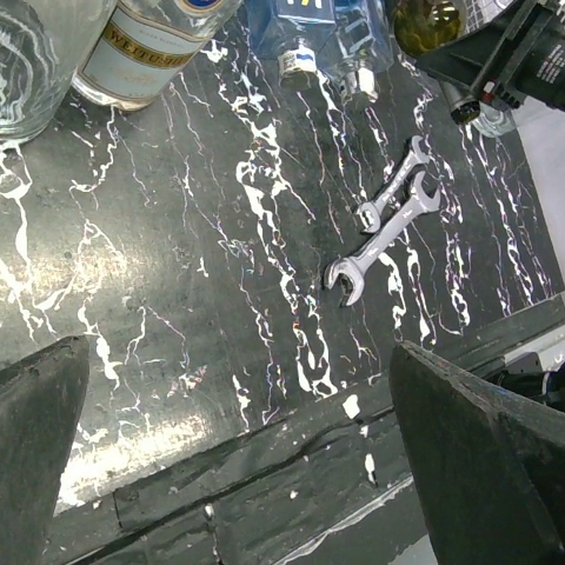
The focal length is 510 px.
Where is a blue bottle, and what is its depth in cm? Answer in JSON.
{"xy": [290, 24], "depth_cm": 41.1}
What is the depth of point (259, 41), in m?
0.446
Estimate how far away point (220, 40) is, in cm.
45.4
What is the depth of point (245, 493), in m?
0.385
